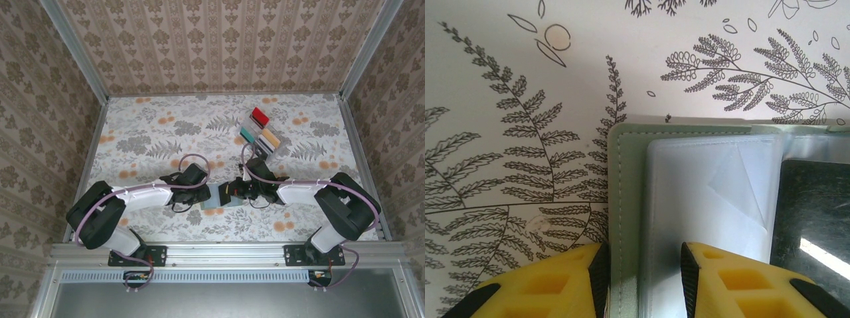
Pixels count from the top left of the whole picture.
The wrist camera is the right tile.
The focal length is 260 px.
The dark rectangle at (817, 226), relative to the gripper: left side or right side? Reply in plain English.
Right for the dark rectangle at (817, 226).
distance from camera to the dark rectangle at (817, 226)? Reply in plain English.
Depth: 12.1 cm.
